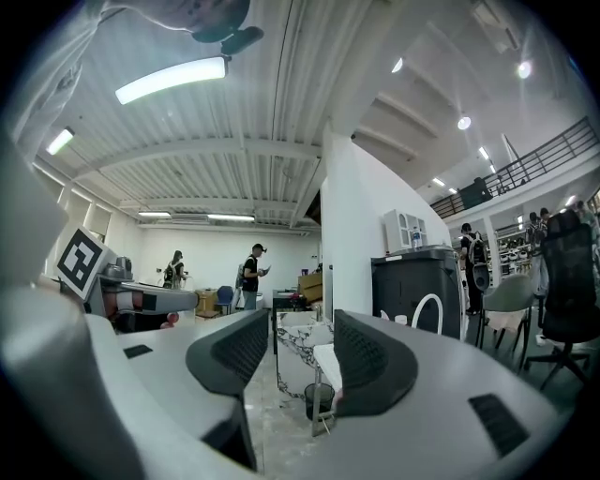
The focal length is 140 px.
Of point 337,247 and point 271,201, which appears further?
point 271,201

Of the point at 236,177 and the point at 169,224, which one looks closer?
the point at 236,177

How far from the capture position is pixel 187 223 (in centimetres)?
379.2

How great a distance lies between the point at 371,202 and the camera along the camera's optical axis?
7.665 ft

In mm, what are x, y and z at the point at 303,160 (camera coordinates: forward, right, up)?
(2046, 35, 1258)

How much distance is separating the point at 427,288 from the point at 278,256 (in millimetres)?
4111

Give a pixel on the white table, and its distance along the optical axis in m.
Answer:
(326, 362), 0.555 m

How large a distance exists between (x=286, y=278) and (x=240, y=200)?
269.4 centimetres

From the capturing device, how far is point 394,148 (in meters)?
4.809

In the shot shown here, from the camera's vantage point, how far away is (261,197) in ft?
10.043

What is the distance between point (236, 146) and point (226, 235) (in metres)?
3.350

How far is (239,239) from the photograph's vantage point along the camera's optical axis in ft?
14.242

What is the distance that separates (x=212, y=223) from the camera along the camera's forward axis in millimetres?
4081

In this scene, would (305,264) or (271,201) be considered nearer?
(271,201)

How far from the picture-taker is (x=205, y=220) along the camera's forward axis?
3.664 metres

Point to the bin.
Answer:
[325, 399]

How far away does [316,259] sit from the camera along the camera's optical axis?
4.717m

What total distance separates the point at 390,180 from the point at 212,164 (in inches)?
137.82

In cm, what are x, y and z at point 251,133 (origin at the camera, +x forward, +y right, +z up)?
(151.1, -63.3, 138.1)
